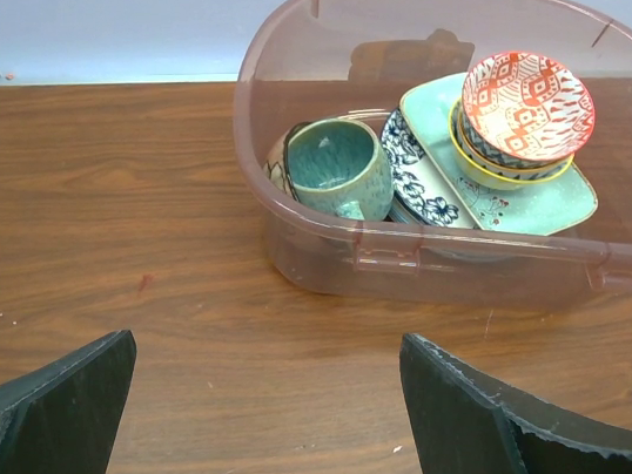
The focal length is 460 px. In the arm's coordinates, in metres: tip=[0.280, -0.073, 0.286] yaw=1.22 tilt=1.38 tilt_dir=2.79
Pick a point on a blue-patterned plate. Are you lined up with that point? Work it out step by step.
Blue-patterned plate: at (425, 193)
Going straight down, the gripper lands at: (262, 465)
Offset right in the picture ≈ 0.164 m
Offset up in the picture ≈ 0.261 m
Picture right, in the arm's axes = (cos(yaw), sin(yaw)) = (cos(1.22), sin(1.22)) = (0.344, 0.939)
Picture up, in the arm's axes = (-sin(yaw), cos(yaw)) = (-0.939, 0.344)
Move = offset right × picture right + offset up × picture up = 0.164 × (0.344, 0.939) + 0.261 × (-0.939, 0.344) = (-0.189, 0.244) m
New position = tip + move = (0.280, -0.073) + (-0.189, 0.244) = (0.091, 0.171) m
Distance to move = √((-0.189)² + 0.244²) = 0.309 m
Lined up (within 0.02 m)? 0.309 ≥ 0.02, so no
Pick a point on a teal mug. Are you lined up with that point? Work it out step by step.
Teal mug: at (336, 163)
Going straight down, the gripper lands at: (262, 465)
Offset right in the picture ≈ 0.063 m
Offset up in the picture ≈ 0.261 m
Picture right, in the arm's axes = (cos(yaw), sin(yaw)) = (cos(1.22), sin(1.22)) = (0.344, 0.939)
Picture up, in the arm's axes = (-sin(yaw), cos(yaw)) = (-0.939, 0.344)
Move = offset right × picture right + offset up × picture up = 0.063 × (0.344, 0.939) + 0.261 × (-0.939, 0.344) = (-0.223, 0.149) m
New position = tip + move = (0.280, -0.073) + (-0.223, 0.149) = (0.057, 0.076) m
Distance to move = √((-0.223)² + 0.149²) = 0.268 m
Lined up (within 0.02 m)? 0.268 ≥ 0.02, so no
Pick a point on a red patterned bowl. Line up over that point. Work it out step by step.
Red patterned bowl: at (526, 105)
Going straight down, the gripper lands at: (262, 465)
Offset right in the picture ≈ 0.250 m
Offset up in the picture ≈ 0.313 m
Picture right, in the arm's axes = (cos(yaw), sin(yaw)) = (cos(1.22), sin(1.22)) = (0.344, 0.939)
Picture up, in the arm's axes = (-sin(yaw), cos(yaw)) = (-0.939, 0.344)
Move = offset right × picture right + offset up × picture up = 0.250 × (0.344, 0.939) + 0.313 × (-0.939, 0.344) = (-0.208, 0.342) m
New position = tip + move = (0.280, -0.073) + (-0.208, 0.342) = (0.072, 0.269) m
Distance to move = √((-0.208)² + 0.342²) = 0.400 m
Lined up before the move (within 0.02 m)? 0.400 ≥ 0.02, so no
